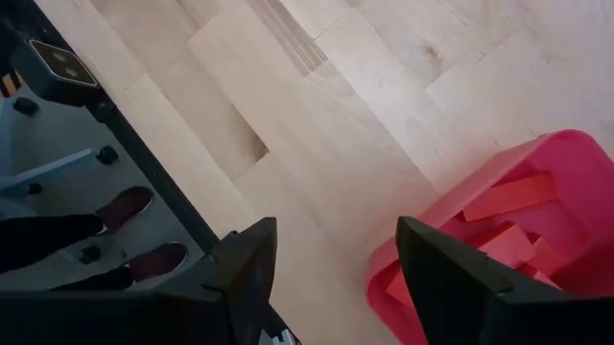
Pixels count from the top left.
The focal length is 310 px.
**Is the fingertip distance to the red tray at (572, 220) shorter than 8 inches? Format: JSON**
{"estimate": false}

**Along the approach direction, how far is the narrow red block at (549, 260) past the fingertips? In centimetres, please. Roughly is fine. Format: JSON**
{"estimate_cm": 12}

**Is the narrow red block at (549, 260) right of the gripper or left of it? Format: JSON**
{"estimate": "right"}

